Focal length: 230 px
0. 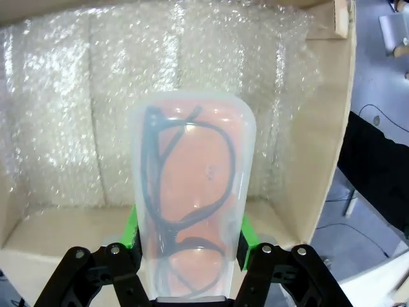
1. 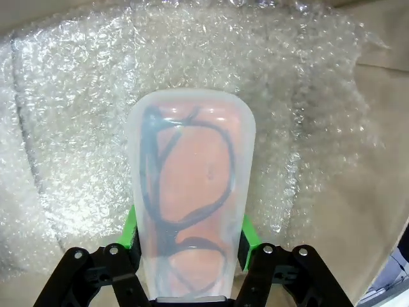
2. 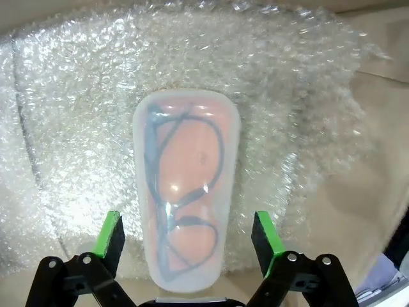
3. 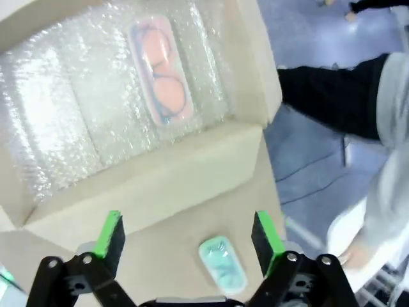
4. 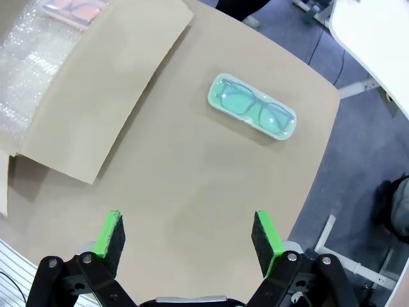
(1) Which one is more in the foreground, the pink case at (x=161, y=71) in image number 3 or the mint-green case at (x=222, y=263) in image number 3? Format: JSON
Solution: {"value": "pink case"}
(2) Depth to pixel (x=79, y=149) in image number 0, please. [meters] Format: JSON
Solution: {"value_m": 0.245}
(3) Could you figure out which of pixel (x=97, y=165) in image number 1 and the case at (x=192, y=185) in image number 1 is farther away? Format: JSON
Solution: {"value": "pixel (x=97, y=165) in image number 1"}
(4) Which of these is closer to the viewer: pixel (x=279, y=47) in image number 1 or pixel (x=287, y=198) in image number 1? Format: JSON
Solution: {"value": "pixel (x=279, y=47) in image number 1"}
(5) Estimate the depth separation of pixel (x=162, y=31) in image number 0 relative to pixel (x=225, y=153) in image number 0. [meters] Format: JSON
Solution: {"value_m": 0.099}
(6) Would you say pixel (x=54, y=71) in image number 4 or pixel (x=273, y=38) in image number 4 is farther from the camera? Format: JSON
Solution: {"value": "pixel (x=273, y=38) in image number 4"}
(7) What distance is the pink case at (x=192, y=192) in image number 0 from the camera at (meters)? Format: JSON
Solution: {"value_m": 0.112}
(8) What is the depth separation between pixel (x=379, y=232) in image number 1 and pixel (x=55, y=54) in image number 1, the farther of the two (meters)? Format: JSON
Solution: {"value_m": 0.026}
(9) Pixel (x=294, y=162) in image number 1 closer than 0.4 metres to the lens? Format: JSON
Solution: {"value": true}
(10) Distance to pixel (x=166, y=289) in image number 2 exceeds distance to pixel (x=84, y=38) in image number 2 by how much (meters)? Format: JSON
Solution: {"value_m": 0.071}
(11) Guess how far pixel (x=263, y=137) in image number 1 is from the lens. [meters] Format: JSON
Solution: {"value_m": 0.156}
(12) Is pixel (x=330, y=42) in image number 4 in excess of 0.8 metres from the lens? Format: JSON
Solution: {"value": true}
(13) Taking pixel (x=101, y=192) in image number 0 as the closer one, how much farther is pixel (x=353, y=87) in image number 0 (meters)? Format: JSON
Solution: {"value_m": 0.961}
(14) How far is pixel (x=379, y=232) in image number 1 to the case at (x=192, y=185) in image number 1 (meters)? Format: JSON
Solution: {"value_m": 0.106}
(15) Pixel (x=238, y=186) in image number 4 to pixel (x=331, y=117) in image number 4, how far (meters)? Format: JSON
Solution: {"value_m": 0.251}
